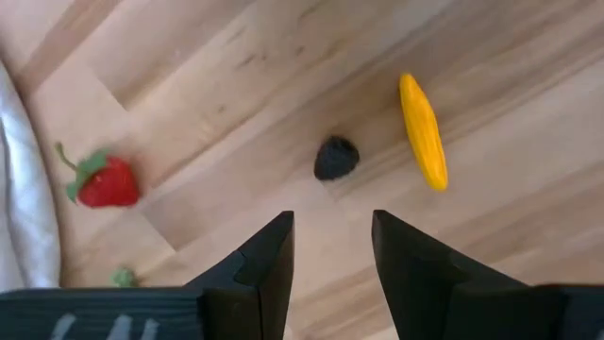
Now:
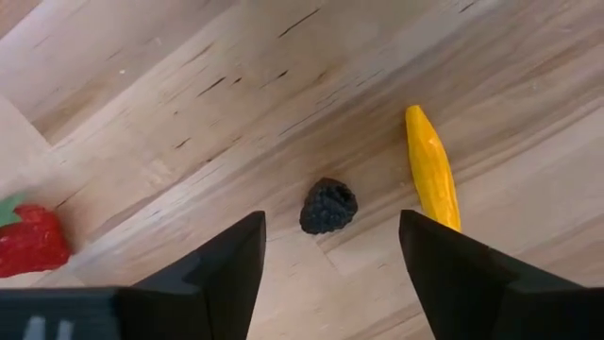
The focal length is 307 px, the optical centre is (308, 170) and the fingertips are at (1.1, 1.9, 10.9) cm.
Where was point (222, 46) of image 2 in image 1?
[251, 31]
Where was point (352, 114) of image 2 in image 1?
[357, 82]
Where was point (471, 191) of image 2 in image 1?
[458, 148]
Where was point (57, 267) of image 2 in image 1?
[130, 206]
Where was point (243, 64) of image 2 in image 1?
[268, 45]
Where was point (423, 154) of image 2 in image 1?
[414, 116]
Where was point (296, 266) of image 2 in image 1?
[313, 212]
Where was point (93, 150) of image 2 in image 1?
[156, 115]
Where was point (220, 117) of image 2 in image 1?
[251, 87]
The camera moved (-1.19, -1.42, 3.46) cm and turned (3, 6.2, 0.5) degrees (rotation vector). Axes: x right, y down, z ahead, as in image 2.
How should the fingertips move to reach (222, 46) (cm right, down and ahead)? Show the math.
Match in image 1: (251, 31)
Lens distortion: small
Corrected for the turn = (251, 31) rotated by (-3, -6.2, -0.5) degrees = (216, 47)
Parallax in x = 216 - 222 = -6 px, too small to triangulate
Depth by eye ≈ 12.9 cm
Right of the camera = (x - centre x) × depth / focal length = (222 - 308) × 12.9 / 307 = -3.6 cm
Down from the camera = (y - centre y) × depth / focal length = (46 - 170) × 12.9 / 307 = -5.2 cm
From the fingertips = (right, down, depth) - fingertips = (-3.6, -5.2, 12.9) - (1.1, 1.9, 10.9) = (-4.7, -7.1, 2.0) cm
Between the fingers? no
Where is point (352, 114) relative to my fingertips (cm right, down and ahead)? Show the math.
Match in image 1: (357, 82)
Lens distortion: small
Corrected for the turn = (357, 82) rotated by (-3, -6.2, -0.5) degrees = (322, 100)
Parallax in x = 322 - 352 = -30 px
Pixels from centre = 322 - 308 = 14 px
Depth = (focal length × move right - pixels from centre × move ahead) / parallax = (307 × (-1.19) - 14 × 3.46) / (-30) = (-365.33 - 48.44) / (-30) = -413.77 / (-30) = 13.8 cm
Right of the camera = (x - centre x) × depth / focal length = (352 - 308) × 13.8 / 307 = 2.0 cm
Down from the camera = (y - centre y) × depth / focal length = (114 - 170) × 13.8 / 307 = -2.5 cm
From the fingertips = (right, down, depth) - fingertips = (2.0, -2.5, 13.8) - (1.1, 1.9, 10.9) = (0.9, -4.4, 2.9) cm
Between the fingers? no
